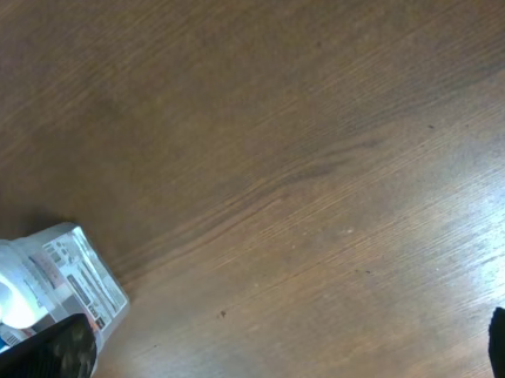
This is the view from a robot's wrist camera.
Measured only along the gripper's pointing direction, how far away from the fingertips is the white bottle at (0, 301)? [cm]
15.1
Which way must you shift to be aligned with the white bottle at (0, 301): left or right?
left
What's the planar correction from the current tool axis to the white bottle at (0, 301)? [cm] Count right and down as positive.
-20.9, 11.8
